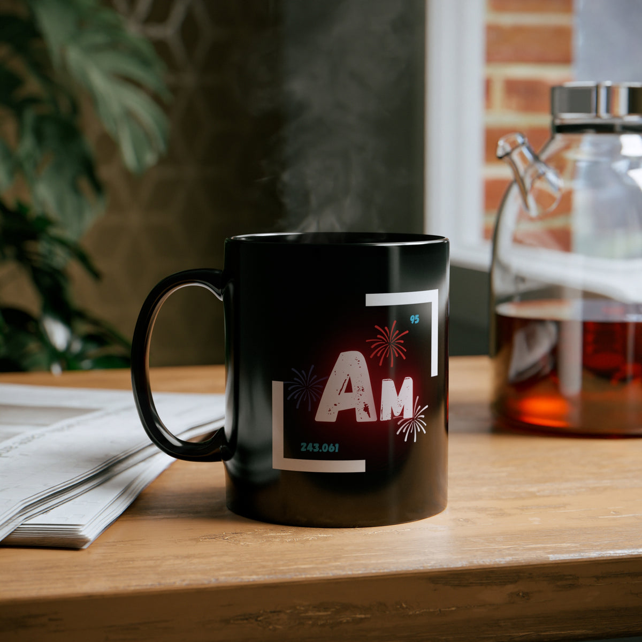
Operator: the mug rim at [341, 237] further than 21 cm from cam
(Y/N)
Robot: Y
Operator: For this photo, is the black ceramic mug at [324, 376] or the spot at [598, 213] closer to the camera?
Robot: the black ceramic mug at [324, 376]
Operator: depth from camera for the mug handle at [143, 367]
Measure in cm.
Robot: around 42.8 cm
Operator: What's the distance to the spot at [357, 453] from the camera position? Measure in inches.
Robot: around 15.9 in
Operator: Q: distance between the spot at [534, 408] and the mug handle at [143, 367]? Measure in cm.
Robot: around 19.7 cm
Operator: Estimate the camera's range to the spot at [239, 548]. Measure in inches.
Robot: around 15.6 in
